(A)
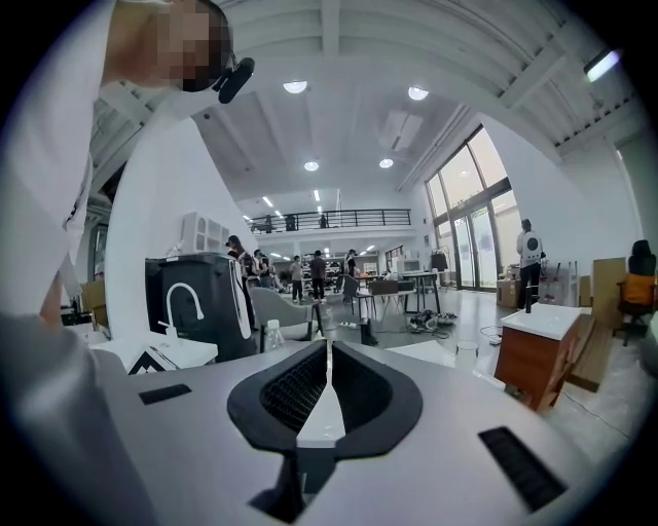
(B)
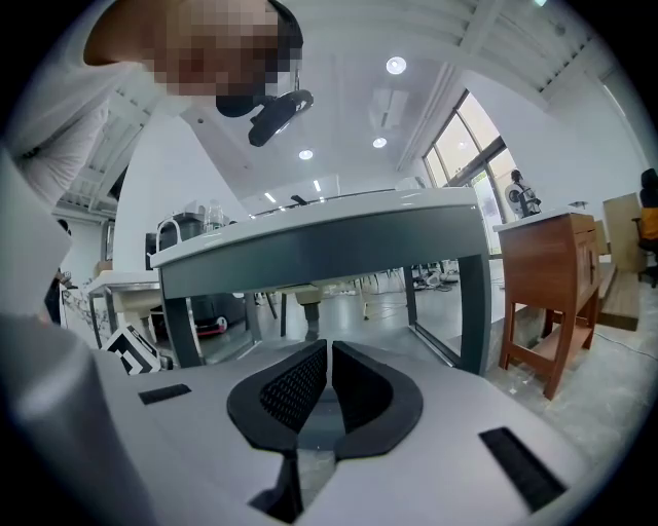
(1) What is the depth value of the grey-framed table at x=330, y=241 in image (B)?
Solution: 0.21 metres.
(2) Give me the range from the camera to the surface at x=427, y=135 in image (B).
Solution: 3.83 metres.
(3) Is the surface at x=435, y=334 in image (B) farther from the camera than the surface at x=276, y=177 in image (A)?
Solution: No.
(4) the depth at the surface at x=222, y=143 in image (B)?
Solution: 3.73 metres.
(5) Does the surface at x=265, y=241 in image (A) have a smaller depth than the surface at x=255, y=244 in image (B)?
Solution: No.
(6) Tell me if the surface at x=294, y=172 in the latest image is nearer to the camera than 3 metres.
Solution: No.
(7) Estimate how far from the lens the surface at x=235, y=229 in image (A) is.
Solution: 3.22 metres.
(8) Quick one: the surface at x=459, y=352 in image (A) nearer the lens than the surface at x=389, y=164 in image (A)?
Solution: Yes.
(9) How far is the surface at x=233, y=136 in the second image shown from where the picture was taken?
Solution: 3.65 metres.
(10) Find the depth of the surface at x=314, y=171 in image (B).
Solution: 5.57 metres.
